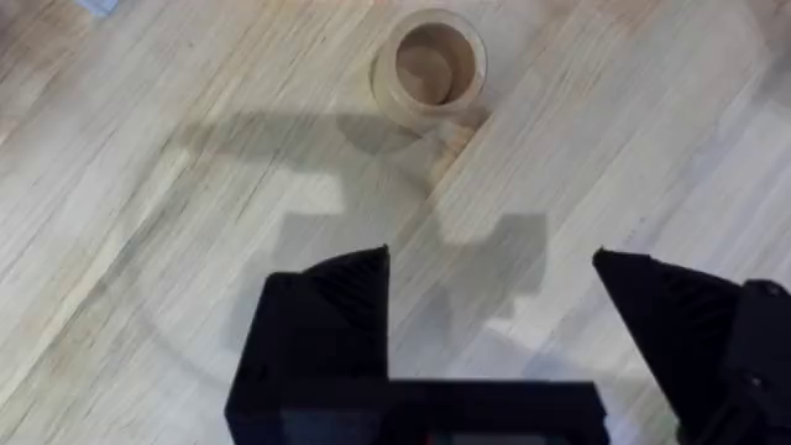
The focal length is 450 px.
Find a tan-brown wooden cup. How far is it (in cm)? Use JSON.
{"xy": [429, 63], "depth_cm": 29.2}
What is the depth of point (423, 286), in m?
0.318
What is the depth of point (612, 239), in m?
0.332
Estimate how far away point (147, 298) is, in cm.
29.7
